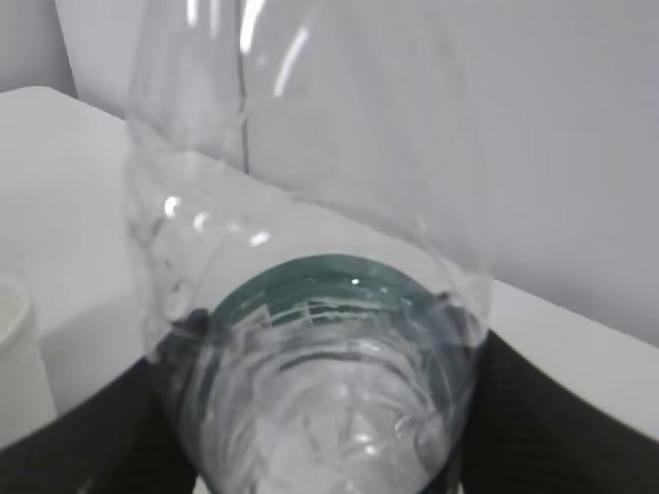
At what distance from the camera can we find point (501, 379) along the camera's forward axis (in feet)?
0.281

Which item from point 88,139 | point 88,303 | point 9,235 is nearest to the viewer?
point 88,303

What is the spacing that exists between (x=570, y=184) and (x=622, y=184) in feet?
0.097

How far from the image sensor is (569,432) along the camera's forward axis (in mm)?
70

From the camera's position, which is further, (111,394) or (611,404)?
(611,404)

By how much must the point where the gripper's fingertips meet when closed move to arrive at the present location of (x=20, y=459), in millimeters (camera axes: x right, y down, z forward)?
(-38, 4, -57)

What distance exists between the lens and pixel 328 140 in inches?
16.46

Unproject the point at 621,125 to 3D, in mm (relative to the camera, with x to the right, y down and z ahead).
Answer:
(170, -61, 298)

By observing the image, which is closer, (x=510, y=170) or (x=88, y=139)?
(x=510, y=170)

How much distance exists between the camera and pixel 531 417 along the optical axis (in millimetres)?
75

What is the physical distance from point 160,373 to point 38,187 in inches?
18.50

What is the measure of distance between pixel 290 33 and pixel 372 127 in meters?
0.116

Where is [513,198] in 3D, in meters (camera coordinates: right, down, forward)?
(0.129, -0.022, 0.362)

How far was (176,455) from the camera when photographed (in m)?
0.093

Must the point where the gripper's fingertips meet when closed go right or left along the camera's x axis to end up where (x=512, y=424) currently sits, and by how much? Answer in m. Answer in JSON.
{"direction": "right", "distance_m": 0.030}

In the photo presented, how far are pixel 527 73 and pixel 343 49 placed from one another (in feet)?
0.506

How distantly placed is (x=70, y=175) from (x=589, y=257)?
46.9cm

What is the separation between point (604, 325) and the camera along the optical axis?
1.130 feet

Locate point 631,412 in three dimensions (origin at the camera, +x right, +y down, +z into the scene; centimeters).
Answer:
(16.7, 10.2, 28.4)

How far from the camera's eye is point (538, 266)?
1.223 feet

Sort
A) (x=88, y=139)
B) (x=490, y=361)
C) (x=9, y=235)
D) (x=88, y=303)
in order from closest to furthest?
(x=490, y=361)
(x=88, y=303)
(x=9, y=235)
(x=88, y=139)

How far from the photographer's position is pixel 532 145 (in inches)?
13.27

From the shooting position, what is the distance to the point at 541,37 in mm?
306

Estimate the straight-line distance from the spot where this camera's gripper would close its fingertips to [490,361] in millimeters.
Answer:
42

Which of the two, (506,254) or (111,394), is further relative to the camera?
(506,254)

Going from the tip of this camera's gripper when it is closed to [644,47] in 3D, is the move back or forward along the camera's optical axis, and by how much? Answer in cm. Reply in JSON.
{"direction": "forward", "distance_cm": 15.3}

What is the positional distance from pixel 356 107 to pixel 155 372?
34.7 cm
